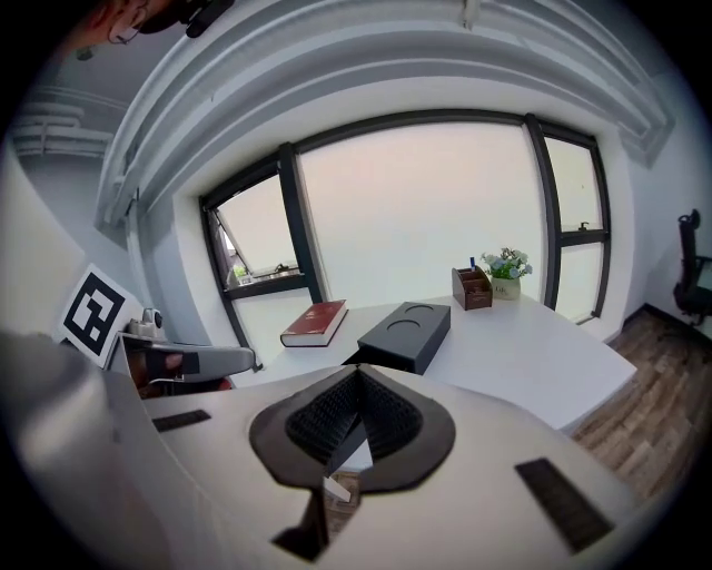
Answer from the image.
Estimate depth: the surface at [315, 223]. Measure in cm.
Close to 101.5 cm.
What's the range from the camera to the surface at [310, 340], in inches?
It's about 19.8 in away.
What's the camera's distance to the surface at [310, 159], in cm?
It's roughly 91.1 cm from the lens.
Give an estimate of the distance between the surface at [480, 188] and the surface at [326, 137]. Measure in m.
That's roughly 0.975 m.
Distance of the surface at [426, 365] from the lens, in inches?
The surface at [426, 365] sits about 12.9 in away.
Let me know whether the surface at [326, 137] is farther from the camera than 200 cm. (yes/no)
No.
